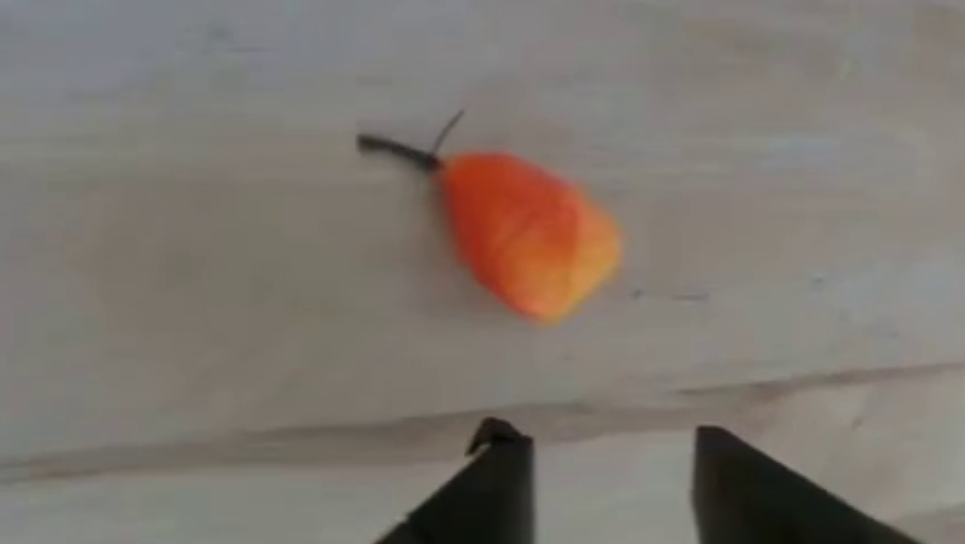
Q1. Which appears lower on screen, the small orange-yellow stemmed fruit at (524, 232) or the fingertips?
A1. the fingertips

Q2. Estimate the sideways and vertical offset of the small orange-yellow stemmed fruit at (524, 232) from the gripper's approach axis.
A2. left 1.3 cm; up 2.7 cm

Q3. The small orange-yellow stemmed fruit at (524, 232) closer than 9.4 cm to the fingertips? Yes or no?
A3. yes

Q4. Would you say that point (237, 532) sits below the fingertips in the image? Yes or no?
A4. yes

